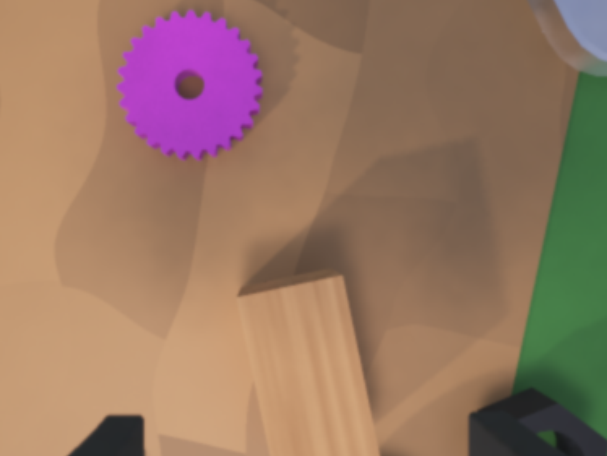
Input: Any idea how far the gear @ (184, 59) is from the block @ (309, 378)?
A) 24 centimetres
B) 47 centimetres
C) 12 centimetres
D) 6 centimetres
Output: C
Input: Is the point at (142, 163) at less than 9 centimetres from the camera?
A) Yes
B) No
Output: B
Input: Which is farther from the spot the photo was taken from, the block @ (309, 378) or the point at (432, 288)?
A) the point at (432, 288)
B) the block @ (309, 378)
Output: A
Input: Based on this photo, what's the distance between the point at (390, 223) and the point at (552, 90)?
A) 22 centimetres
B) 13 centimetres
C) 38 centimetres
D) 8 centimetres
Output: D
